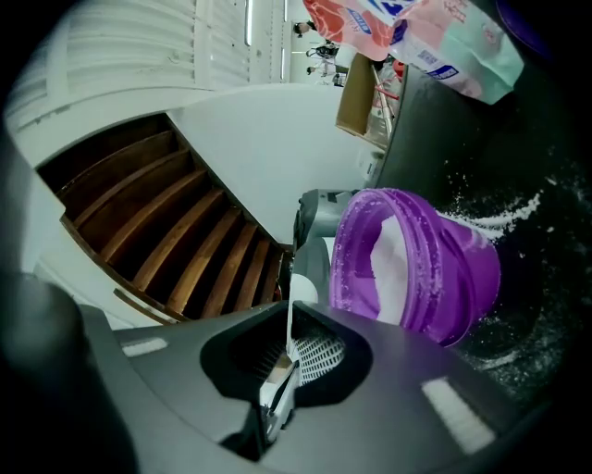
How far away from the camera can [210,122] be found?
94.8 cm

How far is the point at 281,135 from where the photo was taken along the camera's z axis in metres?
1.03

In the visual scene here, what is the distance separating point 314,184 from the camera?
128.5cm

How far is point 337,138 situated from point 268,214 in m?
1.02

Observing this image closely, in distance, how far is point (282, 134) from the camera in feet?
3.35

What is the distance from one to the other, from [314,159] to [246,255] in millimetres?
1132

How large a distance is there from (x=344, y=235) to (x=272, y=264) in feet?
5.52

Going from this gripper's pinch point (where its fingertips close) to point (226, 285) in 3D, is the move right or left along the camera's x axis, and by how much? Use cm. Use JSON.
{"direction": "left", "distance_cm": 56.5}

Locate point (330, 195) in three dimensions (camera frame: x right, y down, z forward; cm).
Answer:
(27.9, -28.0, 103.0)

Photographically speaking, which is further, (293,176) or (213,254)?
(293,176)

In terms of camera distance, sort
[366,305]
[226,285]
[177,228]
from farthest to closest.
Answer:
[226,285] > [177,228] > [366,305]

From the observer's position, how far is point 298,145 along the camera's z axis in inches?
42.22

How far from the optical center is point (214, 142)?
3.478 ft

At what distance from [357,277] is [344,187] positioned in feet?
4.09

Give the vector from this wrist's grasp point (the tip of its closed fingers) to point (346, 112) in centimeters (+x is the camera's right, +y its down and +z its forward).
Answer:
(26.6, -64.7, 43.5)

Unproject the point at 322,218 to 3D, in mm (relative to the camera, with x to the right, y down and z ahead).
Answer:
(189, -97, 922)

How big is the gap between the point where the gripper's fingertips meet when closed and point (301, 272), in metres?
0.35

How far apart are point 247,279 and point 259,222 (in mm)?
666

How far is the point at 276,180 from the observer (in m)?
1.29

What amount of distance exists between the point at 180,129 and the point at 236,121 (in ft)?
2.01

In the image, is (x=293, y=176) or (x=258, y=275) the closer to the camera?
(x=293, y=176)

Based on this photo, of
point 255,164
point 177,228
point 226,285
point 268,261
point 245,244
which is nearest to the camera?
point 177,228

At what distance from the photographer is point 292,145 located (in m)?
1.07

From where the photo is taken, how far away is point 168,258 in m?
0.73

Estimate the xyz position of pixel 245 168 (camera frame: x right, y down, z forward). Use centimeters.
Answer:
(-46.2, -60.6, 122.8)

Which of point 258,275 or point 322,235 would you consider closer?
point 322,235

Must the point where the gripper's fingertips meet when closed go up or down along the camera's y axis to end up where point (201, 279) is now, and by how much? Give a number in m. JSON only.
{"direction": "down", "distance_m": 0.291}
